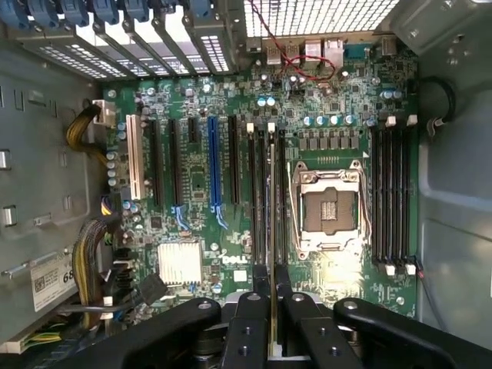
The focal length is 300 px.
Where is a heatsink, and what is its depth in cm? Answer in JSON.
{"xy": [181, 260], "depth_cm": 31.8}
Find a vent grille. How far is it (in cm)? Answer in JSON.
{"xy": [314, 16], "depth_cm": 23.2}
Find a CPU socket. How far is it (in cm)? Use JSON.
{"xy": [328, 208], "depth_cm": 31.1}
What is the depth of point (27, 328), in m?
0.222
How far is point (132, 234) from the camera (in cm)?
32.5
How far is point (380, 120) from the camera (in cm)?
30.0
